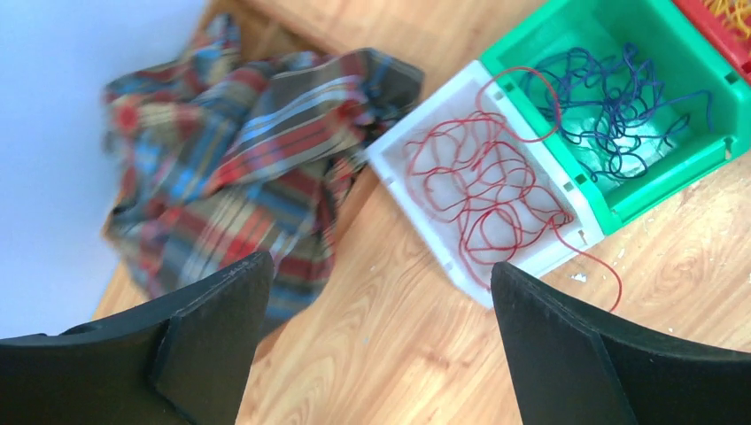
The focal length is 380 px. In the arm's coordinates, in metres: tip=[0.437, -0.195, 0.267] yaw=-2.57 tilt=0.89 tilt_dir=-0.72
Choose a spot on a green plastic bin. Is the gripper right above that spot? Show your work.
Green plastic bin: at (595, 26)
Where the gripper would land: (464, 228)
Offset right in the image: about 0.112 m
Offset up in the image: about 0.186 m
Image right, in the arm's axes = (cos(yaw), sin(yaw)) = (cos(-2.57), sin(-2.57)) = (-0.841, -0.541)
Image up, in the arm's axes = (-sin(yaw), cos(yaw)) = (0.541, -0.841)
Move = offset right * image right + offset up * image up = 0.112 * (-0.841, -0.541) + 0.186 * (0.541, -0.841) = (0.006, -0.217) m
Goal = tip + move = (0.437, -0.195) + (0.006, -0.217) = (0.443, -0.412) m
Distance to move = sqrt(0.006^2 + (-0.217)^2) = 0.217 m
Lined up (within 0.02 m)? 0.217 >= 0.02, so no
